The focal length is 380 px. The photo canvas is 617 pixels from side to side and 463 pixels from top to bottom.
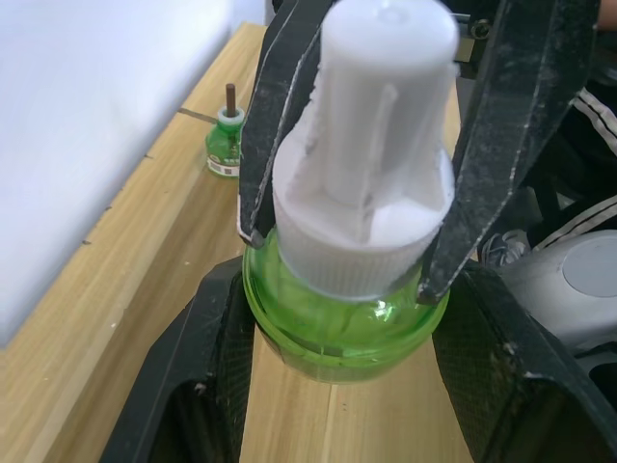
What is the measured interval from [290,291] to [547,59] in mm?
59

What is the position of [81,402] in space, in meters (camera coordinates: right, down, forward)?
(-0.140, 0.107, 0.234)

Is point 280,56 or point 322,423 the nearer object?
point 280,56

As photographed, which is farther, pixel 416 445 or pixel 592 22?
pixel 416 445

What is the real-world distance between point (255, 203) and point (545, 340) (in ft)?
0.181

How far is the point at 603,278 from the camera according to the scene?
1.029 feet

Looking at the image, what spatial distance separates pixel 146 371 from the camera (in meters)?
0.061

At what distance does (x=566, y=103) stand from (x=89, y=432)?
0.906ft

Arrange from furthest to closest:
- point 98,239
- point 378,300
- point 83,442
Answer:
point 98,239
point 83,442
point 378,300

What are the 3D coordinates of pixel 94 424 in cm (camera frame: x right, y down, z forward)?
(-12.8, 11.7, 22.7)

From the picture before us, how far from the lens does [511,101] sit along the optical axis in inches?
2.48

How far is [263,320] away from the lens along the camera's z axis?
0.071 m

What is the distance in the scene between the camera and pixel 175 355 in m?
0.061

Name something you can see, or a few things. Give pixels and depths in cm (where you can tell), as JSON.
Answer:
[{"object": "white cap", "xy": [371, 165]}, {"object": "smaller green bottle", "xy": [223, 145]}, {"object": "new liquid bottle", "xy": [342, 333], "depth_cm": 6.5}]

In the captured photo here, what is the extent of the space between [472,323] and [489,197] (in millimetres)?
23

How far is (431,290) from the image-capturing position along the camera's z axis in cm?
6.2

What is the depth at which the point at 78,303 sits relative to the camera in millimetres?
271

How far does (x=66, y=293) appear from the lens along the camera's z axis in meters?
0.273
